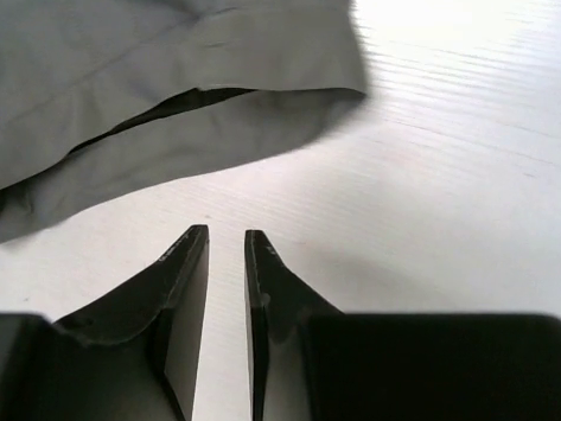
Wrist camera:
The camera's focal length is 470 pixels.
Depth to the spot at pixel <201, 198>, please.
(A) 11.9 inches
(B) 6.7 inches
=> A
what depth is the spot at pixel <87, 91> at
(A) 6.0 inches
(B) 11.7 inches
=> B
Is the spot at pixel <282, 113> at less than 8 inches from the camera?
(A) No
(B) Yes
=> A
